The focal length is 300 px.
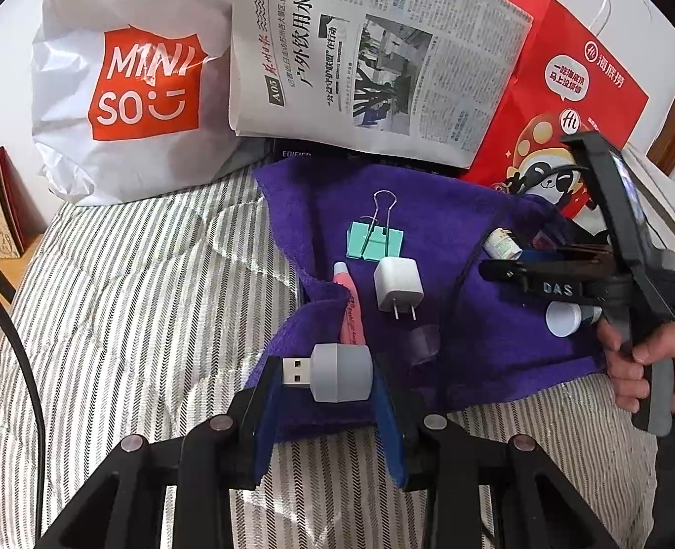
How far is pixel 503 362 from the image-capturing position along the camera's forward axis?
0.656 ft

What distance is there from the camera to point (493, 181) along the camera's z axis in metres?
0.307

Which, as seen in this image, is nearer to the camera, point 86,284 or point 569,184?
point 86,284

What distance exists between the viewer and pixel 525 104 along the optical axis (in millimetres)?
233

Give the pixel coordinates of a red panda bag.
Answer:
[559,108]

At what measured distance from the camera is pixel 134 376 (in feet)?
0.478

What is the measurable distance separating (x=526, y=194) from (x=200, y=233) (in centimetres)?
35.9

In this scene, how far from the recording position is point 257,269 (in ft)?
0.699

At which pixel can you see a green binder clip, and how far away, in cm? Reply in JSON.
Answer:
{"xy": [375, 239], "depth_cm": 22.6}

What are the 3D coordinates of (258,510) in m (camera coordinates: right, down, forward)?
(-0.040, 0.121, 0.118)

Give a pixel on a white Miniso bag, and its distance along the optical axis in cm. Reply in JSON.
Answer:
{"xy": [135, 93], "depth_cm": 13.8}

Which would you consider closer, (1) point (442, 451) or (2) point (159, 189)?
(1) point (442, 451)

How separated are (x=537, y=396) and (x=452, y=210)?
0.639 ft

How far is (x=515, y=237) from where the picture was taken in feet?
0.959

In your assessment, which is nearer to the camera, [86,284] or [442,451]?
[442,451]

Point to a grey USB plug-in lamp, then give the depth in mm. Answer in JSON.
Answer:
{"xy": [332, 373], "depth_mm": 104}

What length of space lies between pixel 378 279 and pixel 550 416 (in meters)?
0.184

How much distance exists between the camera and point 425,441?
7.0 cm

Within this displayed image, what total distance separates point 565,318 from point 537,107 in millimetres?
216

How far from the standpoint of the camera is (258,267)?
0.703 ft

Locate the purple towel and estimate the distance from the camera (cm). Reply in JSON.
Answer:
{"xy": [470, 340], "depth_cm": 20.6}

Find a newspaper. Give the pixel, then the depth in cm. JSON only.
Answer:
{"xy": [372, 59], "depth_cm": 20.2}

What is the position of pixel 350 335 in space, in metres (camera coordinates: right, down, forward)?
(0.008, 0.035, 0.175)
